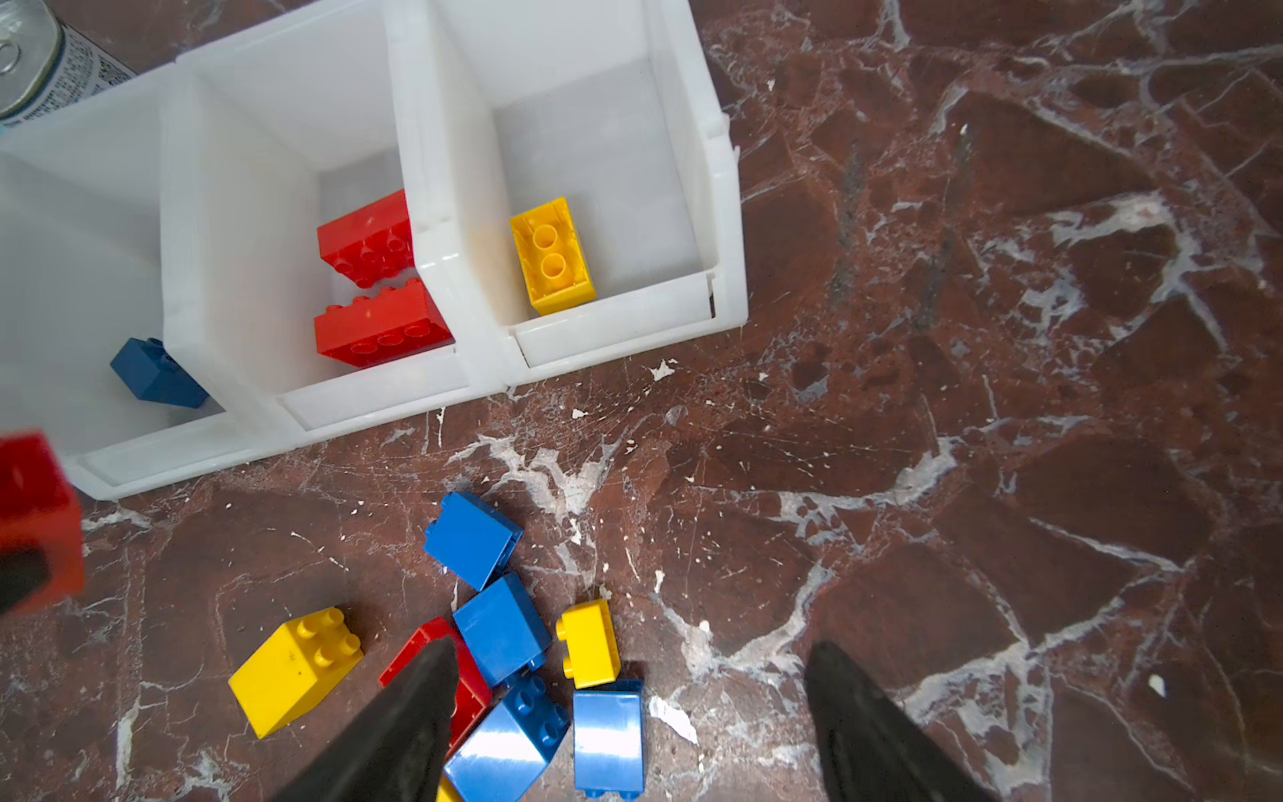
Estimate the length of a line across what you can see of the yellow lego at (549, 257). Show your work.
True size ≈ 3.2 cm
Edges: (521, 266), (580, 248)
Size in pixels = √((580 - 521)² + (266 - 248)²) = 62 px
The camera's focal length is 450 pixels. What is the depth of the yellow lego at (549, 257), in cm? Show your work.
Depth = focal length · true size / size in pixels = 450 · 3.2 / 62 = 23.2 cm
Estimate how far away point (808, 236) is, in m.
0.240
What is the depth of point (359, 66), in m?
0.236
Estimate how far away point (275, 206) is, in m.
0.251
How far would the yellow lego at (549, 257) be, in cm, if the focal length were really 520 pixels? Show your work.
Depth = focal length · true size / size in pixels = 520 · 3.2 / 62 = 26.8 cm
